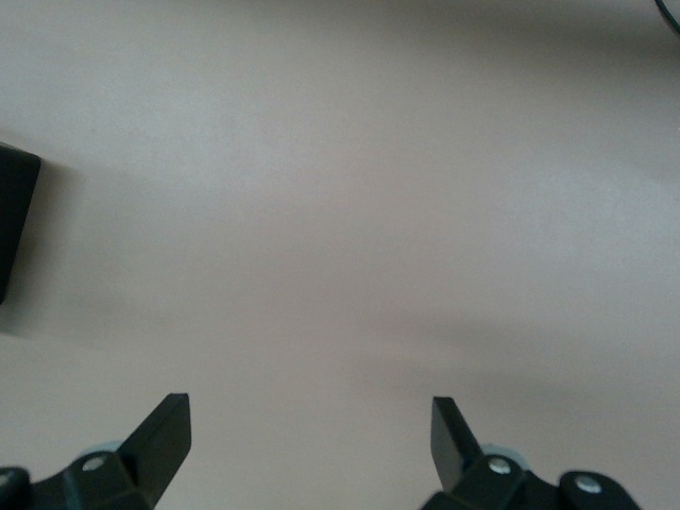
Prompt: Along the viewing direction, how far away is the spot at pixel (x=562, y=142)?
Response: Around 53.8 centimeters.

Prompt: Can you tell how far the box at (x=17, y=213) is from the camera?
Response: About 53.0 centimeters from the camera.

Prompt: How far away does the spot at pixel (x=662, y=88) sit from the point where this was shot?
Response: That's 53.0 centimeters.

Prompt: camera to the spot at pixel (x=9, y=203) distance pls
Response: It's about 51.5 centimeters away.

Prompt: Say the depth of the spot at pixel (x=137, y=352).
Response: About 56.6 centimeters from the camera.

